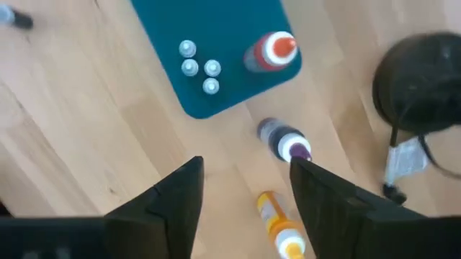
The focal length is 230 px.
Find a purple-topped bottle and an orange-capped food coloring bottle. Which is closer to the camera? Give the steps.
Purple-topped bottle: at (287, 142), depth ≈ 21.8 cm
Orange-capped food coloring bottle: at (282, 226), depth ≈ 25.0 cm
Compare the depths: 21.8 < 25.0
Closer to the camera: purple-topped bottle
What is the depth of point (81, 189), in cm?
29.8
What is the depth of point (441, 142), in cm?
33.2
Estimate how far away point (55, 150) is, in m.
0.28
